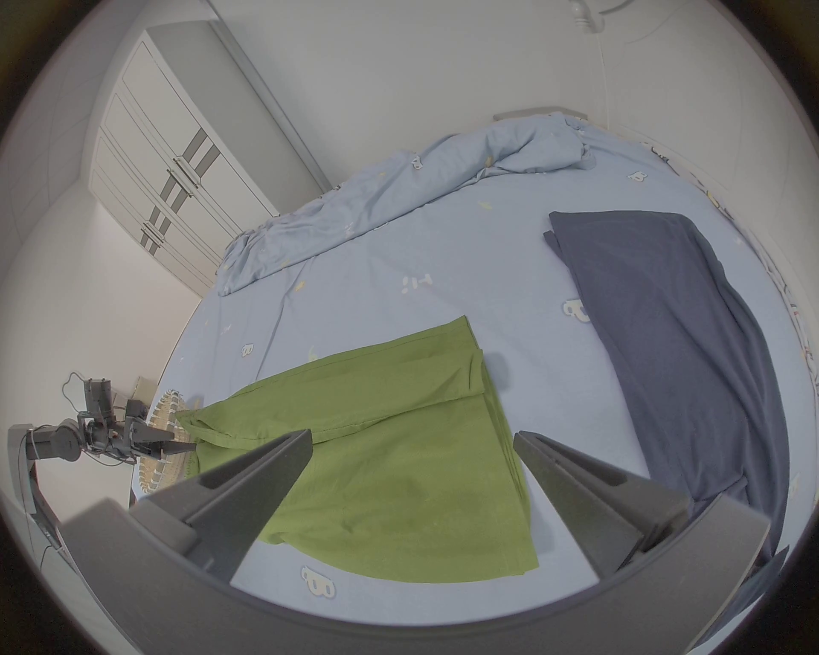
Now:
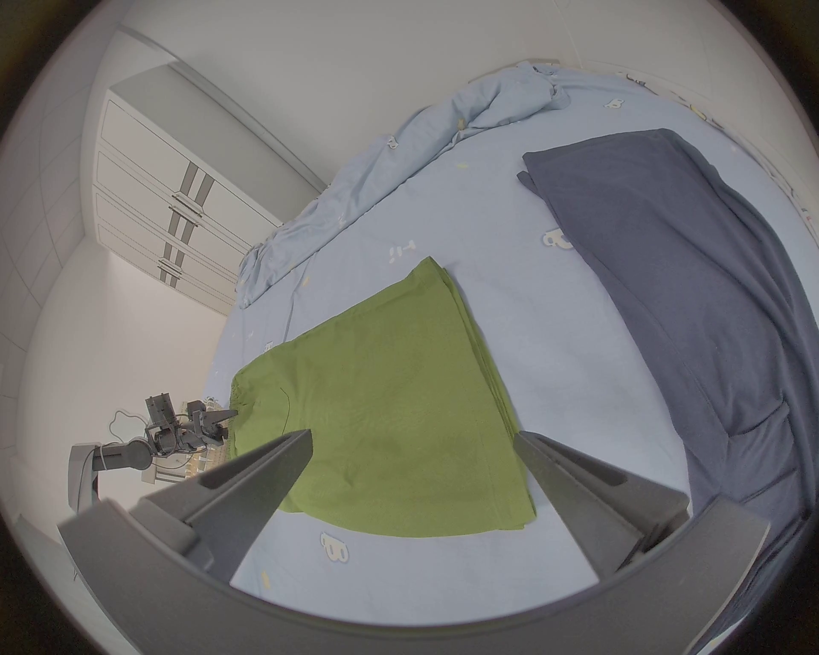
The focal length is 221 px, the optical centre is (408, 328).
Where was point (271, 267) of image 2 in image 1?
[262, 259]
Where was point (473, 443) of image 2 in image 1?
[483, 499]
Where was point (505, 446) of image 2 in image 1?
[514, 504]
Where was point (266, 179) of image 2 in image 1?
[272, 165]
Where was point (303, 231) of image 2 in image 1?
[304, 231]
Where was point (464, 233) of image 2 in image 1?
[486, 281]
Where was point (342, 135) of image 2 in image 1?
[358, 138]
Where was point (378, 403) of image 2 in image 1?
[383, 446]
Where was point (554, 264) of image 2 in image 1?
[571, 335]
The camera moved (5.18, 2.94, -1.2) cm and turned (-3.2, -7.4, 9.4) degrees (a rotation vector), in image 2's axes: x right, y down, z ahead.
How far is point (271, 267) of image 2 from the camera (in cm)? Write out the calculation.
In image 1: (262, 259)
Lens distortion: too large to triangulate
Depth ≈ 70.8 cm
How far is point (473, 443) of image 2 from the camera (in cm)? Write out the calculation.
In image 1: (483, 499)
Lens distortion: too large to triangulate
Depth ≈ 15.7 cm
